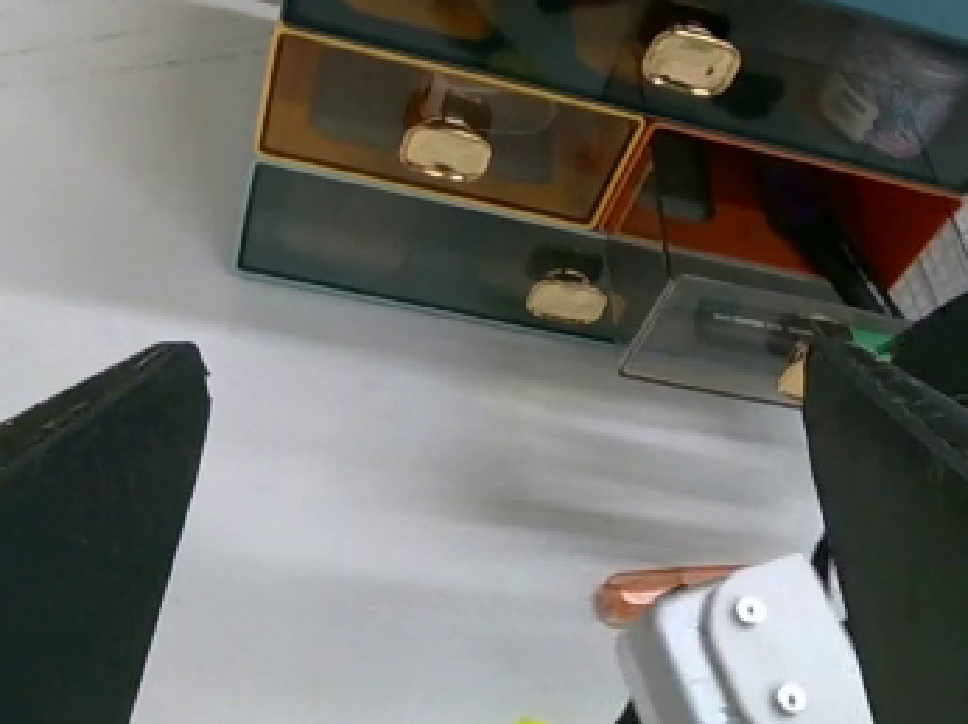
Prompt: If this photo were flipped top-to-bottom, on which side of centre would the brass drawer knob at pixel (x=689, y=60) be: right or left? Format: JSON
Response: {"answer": "right"}

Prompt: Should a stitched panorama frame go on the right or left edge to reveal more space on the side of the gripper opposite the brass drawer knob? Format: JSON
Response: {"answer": "left"}

